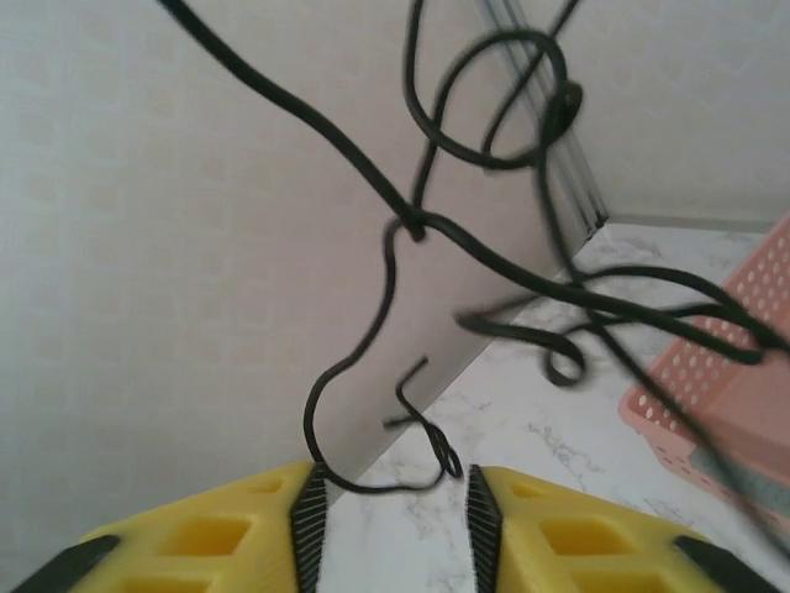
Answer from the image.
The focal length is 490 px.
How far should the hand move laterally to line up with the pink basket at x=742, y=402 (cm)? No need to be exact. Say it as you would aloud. Twenty-eight centimetres to the right
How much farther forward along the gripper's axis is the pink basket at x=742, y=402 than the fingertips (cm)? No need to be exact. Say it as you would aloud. Twenty-six centimetres
